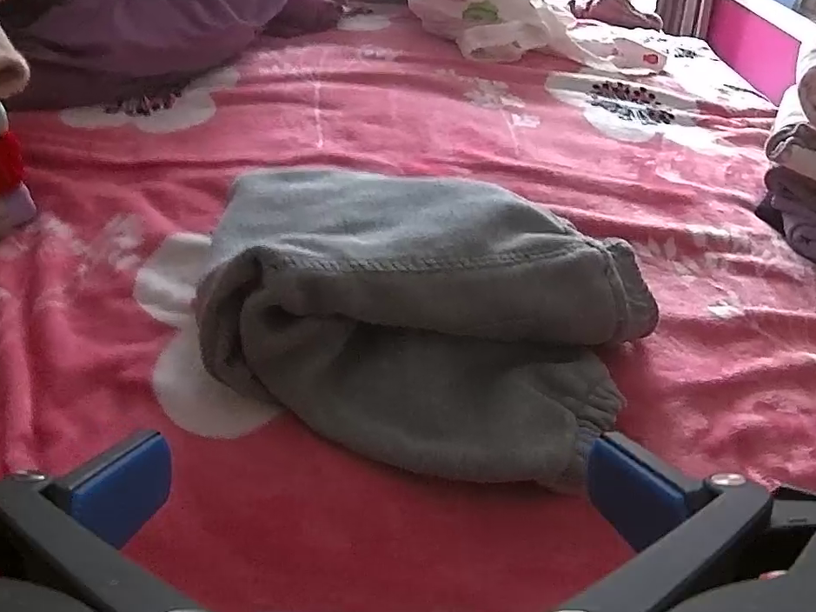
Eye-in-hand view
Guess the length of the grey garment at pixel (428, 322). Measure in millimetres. 269 millimetres
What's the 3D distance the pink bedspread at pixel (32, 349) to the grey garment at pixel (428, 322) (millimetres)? 253 millimetres
